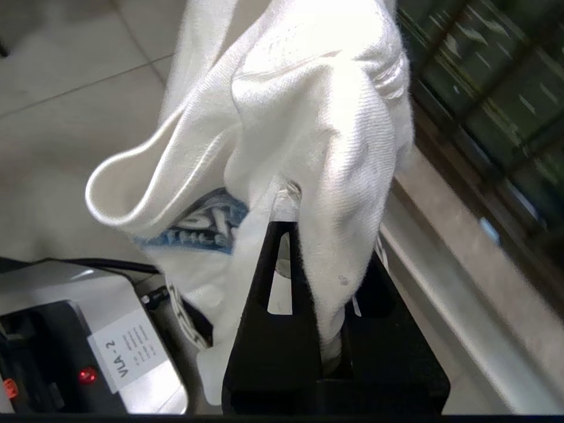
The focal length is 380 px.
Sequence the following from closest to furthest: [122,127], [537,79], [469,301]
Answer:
[537,79], [469,301], [122,127]

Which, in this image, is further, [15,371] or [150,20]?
[150,20]

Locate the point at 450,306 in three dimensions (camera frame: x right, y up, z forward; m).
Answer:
(0.392, -0.222, 0.883)

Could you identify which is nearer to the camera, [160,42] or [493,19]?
[493,19]

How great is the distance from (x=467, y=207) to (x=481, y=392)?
447 millimetres

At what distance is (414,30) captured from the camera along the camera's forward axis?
0.752 metres

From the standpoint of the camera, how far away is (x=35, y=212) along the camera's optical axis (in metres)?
1.020

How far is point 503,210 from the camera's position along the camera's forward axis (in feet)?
2.387

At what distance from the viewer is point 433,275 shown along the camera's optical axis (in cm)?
87.5

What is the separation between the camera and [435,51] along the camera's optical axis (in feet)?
2.367

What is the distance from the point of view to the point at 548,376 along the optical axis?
0.658 metres

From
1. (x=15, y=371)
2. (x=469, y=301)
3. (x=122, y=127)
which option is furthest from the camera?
(x=122, y=127)

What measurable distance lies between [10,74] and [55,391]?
1032 millimetres

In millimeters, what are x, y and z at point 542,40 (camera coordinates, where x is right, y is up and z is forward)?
(387, 254, 562)

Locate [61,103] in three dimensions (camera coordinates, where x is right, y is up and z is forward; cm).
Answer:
(-67.0, 33.0, 114.4)

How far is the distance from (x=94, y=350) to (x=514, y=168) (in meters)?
0.811

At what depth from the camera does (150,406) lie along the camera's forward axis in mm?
608

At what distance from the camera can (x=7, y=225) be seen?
3.287 feet

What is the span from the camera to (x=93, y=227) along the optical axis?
3.305 feet

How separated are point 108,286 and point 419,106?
2.332 feet

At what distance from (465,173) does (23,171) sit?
3.741 feet

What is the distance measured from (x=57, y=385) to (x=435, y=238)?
735mm

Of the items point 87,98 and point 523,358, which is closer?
point 523,358
